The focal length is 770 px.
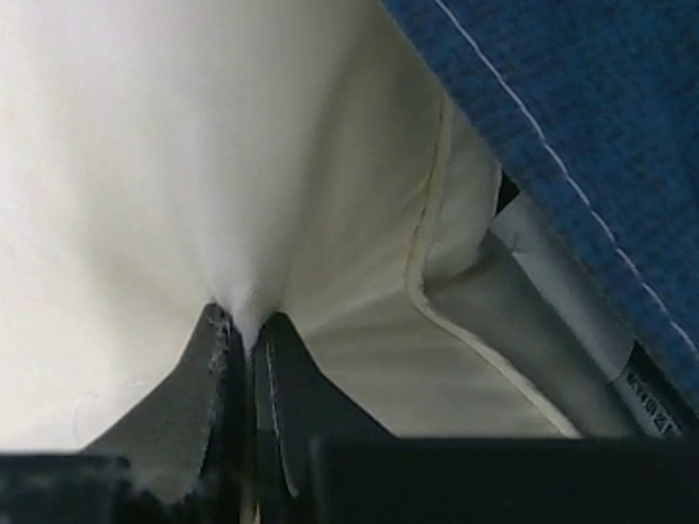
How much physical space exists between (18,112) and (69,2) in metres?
0.03

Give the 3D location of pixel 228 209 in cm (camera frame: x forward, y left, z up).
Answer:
(15.2, 2.4, 1.1)

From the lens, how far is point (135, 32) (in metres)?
0.16

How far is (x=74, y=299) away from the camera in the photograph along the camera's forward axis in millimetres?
167

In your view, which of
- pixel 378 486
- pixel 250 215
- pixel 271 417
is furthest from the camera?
pixel 250 215

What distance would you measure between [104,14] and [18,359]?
0.08 metres

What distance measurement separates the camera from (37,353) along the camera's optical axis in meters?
0.17

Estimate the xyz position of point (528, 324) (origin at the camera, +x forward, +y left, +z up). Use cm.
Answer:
(16.4, -3.7, -1.3)

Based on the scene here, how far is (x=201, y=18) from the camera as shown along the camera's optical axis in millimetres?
155

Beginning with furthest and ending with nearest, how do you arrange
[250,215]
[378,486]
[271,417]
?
[250,215] > [271,417] > [378,486]

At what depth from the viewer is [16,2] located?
159mm

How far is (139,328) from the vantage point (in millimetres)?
165

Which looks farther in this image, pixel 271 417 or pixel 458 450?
pixel 271 417

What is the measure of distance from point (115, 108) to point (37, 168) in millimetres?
23

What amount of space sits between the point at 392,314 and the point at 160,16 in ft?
0.26

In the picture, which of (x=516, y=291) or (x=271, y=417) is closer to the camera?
(x=271, y=417)

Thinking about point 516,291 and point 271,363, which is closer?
point 271,363

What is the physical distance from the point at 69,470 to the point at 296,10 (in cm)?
13.5

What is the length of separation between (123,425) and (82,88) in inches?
3.73

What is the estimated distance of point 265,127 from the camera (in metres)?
0.15

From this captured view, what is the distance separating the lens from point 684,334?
0.12 meters

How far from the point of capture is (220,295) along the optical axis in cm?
15.0

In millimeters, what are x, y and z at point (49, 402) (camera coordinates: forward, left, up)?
(171, 69, -32)
